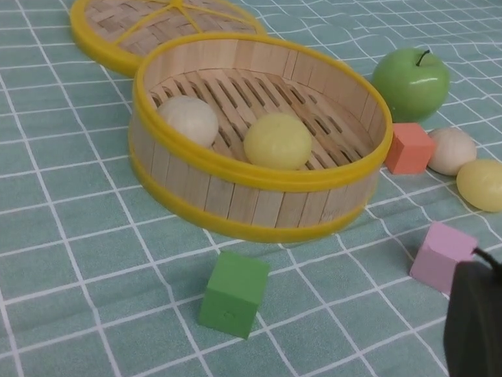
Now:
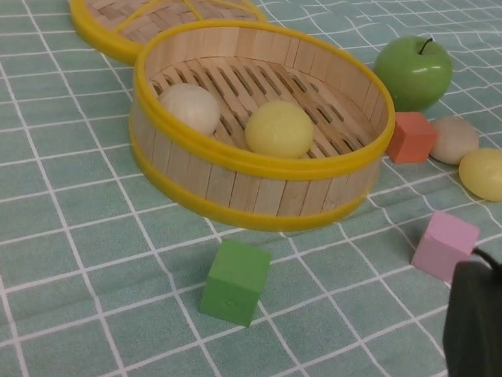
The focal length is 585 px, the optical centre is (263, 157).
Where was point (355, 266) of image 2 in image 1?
[353, 277]
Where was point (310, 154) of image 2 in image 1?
[308, 165]
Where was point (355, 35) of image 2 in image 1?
[353, 47]
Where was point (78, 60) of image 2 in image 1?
[77, 72]
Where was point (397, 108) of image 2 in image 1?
[394, 120]
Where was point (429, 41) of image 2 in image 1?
[426, 52]
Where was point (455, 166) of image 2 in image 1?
[453, 176]
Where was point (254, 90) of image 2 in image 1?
[253, 102]
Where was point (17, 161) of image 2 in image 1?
[16, 173]
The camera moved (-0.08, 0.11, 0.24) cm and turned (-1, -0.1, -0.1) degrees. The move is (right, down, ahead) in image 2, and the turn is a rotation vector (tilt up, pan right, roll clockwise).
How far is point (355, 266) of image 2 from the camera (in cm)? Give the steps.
Same point in image 1: (353, 277)
Lens distortion: small
With the camera's turn undone = (353, 277) rotated by (1, 0.1, 0.1) degrees = (354, 267)
Shift in x = 354 - 355 = -1 px, too small to triangulate
Depth by eye ~ 41.9 cm
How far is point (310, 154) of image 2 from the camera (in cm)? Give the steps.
Same point in image 1: (308, 165)
Lens distortion: small
With the camera's turn undone = (308, 165) rotated by (1, 0.1, 0.1) degrees = (309, 155)
Shift in x = 309 - 310 = -1 px, too small to triangulate
Depth by eye ~ 47.2 cm
